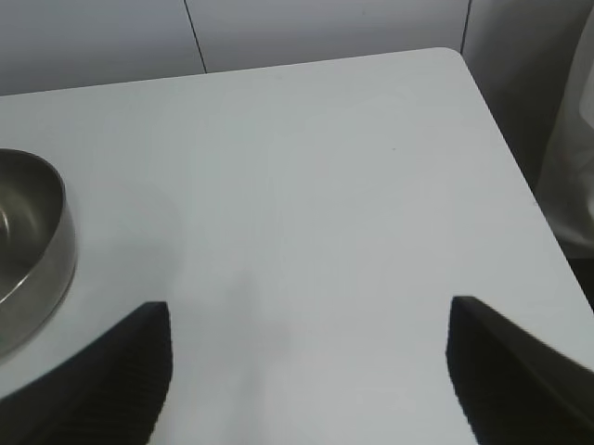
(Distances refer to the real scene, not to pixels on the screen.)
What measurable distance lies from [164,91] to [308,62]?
20.8cm

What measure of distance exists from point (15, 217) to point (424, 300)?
0.391 m

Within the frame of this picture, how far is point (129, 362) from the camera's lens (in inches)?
3.77

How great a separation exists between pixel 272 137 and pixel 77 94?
0.298 metres

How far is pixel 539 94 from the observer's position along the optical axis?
73.9 cm

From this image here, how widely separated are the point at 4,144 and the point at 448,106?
1.755ft

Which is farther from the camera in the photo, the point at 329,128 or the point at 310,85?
the point at 310,85

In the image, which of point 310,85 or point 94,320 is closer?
point 94,320

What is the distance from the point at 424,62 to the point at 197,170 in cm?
34.0

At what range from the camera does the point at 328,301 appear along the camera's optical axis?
0.387 m

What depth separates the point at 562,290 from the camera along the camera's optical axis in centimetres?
37.8

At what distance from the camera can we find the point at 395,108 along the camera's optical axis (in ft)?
1.870

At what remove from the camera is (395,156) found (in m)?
0.509

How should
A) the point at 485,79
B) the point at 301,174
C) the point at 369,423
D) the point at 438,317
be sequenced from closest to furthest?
the point at 369,423 < the point at 438,317 < the point at 301,174 < the point at 485,79

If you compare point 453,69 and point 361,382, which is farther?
point 453,69

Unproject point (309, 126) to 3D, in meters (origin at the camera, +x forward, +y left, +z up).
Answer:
(0.559, -0.011, 0.101)

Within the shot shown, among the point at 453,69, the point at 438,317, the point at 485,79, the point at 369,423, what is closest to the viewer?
the point at 369,423

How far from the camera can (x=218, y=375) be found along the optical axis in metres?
0.350

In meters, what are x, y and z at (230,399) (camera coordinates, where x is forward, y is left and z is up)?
(0.337, 0.049, -0.131)

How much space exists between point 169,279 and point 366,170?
22.5 cm

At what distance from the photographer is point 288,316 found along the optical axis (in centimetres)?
38.0

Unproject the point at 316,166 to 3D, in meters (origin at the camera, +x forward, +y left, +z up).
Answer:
(0.507, -0.017, 0.049)

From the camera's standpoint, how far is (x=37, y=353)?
14.74 inches
